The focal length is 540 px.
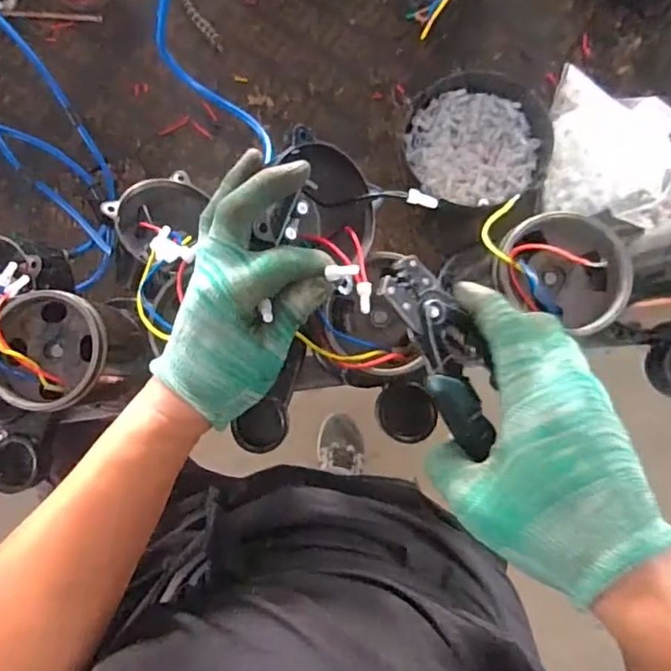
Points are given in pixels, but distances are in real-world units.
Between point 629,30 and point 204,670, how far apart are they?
2.301 ft

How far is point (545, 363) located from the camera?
1.026ft

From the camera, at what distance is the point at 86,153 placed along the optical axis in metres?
0.566

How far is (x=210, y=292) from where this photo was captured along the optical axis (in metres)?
0.312

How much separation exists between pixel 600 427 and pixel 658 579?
0.231ft

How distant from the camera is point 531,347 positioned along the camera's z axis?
31.2 centimetres

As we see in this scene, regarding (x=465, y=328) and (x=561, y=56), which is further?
(x=561, y=56)

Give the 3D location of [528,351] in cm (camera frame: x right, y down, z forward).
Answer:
(10.3, 0.7, 31.1)

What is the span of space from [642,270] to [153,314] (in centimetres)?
43.4

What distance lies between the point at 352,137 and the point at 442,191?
0.117m

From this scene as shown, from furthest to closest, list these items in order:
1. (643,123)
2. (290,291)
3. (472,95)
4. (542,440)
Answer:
(472,95)
(643,123)
(290,291)
(542,440)

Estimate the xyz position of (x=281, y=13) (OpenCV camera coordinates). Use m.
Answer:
(-0.062, -0.376, 0.596)

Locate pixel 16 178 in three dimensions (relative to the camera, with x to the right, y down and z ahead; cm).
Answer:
(-35.4, -17.4, 55.4)

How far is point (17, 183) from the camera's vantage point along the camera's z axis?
558mm

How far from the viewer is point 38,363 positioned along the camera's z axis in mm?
401

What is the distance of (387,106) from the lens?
1.937 feet

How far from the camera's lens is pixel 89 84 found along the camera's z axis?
1.873 ft

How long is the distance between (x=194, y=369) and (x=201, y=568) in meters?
0.168

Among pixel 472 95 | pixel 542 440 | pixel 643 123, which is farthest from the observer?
pixel 472 95

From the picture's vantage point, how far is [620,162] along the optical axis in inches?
20.46

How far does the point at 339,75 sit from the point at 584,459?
0.481 meters

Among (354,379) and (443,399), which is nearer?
(443,399)

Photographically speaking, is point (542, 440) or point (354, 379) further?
point (354, 379)
